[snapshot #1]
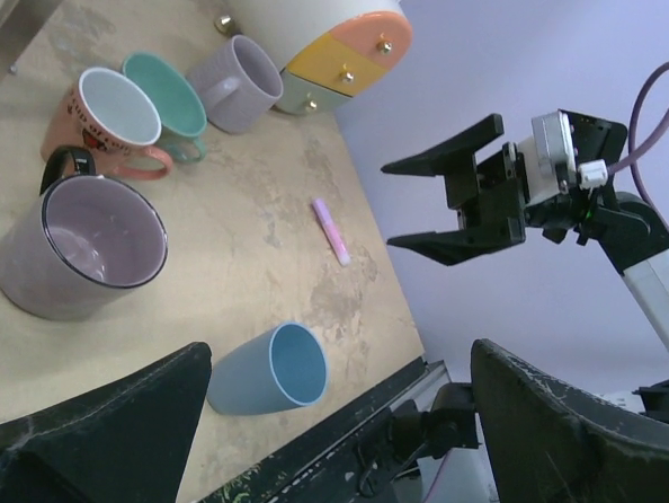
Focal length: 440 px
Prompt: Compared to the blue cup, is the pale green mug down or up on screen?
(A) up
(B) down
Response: A

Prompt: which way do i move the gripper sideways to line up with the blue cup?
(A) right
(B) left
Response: B

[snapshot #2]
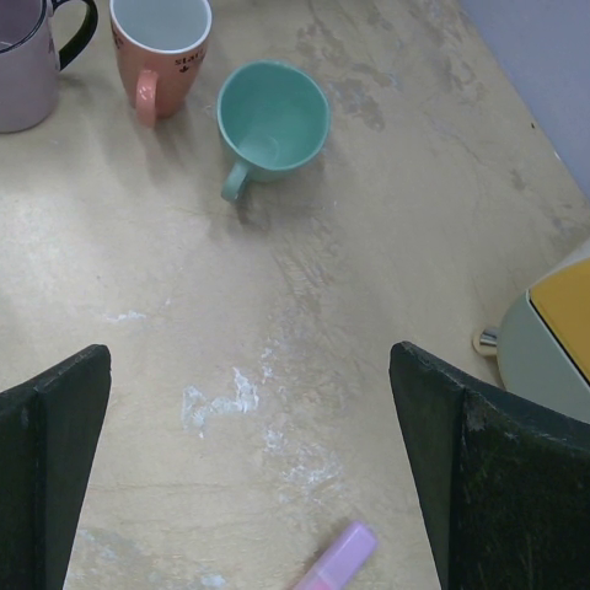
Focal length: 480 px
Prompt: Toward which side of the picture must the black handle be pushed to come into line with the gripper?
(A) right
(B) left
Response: A

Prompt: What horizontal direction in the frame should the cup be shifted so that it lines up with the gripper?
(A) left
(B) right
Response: B

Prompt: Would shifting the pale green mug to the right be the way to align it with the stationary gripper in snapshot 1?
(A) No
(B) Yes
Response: B

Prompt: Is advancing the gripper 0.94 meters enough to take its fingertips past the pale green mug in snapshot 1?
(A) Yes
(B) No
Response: A

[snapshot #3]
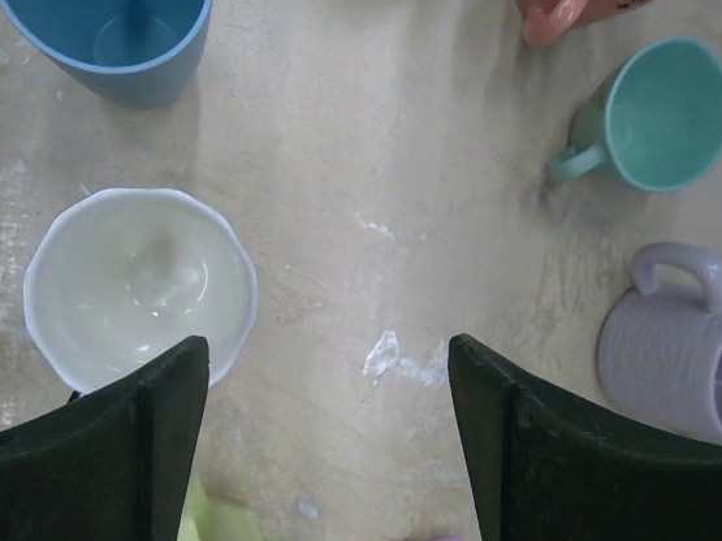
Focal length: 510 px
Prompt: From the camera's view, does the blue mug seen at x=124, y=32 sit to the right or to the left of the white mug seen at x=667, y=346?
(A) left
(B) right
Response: A

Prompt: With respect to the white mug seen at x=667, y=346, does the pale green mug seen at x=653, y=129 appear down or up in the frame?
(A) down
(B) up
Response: B

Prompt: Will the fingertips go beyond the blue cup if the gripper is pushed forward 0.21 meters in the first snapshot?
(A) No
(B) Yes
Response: B

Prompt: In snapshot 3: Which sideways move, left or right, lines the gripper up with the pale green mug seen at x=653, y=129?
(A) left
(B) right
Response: B

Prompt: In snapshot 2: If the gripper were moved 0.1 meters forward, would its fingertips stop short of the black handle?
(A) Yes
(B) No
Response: A

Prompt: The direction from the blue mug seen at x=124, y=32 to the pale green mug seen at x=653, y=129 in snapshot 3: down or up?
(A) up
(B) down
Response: B

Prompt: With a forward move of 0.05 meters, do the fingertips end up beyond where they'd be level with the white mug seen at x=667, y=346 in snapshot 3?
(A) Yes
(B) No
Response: B

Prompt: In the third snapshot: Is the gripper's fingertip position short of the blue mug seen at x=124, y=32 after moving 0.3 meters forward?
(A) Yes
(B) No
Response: B

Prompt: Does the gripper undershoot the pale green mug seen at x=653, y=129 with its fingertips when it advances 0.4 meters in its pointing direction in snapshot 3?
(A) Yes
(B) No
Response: B

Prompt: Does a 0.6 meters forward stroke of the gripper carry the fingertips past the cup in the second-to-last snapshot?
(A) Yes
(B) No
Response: A

